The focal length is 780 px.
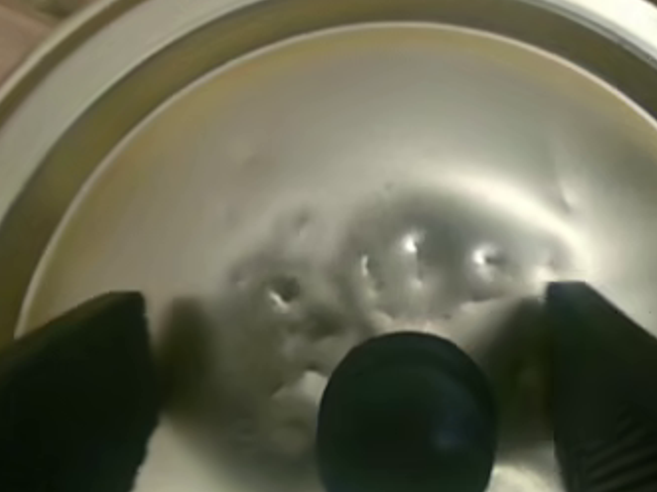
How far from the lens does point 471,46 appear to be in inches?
5.16

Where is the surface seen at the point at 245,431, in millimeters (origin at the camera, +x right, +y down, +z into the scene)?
(-12, 29, 128)

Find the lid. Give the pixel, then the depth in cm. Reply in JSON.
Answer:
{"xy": [447, 157], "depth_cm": 12.8}

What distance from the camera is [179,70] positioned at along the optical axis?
0.434 feet

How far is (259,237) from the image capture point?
0.131 metres

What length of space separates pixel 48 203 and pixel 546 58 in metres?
0.088

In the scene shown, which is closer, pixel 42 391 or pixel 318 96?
pixel 42 391

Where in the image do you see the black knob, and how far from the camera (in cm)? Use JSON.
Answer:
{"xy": [405, 435], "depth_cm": 10.0}

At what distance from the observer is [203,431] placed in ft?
0.425

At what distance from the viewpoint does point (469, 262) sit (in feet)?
0.411

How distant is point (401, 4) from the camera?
130mm

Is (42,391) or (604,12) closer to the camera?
(42,391)

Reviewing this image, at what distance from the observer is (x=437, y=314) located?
124 millimetres

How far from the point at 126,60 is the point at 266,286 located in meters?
0.044

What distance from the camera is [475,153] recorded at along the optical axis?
0.420 ft

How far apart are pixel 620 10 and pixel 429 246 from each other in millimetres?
53

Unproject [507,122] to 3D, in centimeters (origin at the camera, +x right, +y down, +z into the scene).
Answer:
(3.1, -2.1, 12.9)

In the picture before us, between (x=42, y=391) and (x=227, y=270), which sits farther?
(x=227, y=270)

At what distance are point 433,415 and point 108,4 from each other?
0.083m
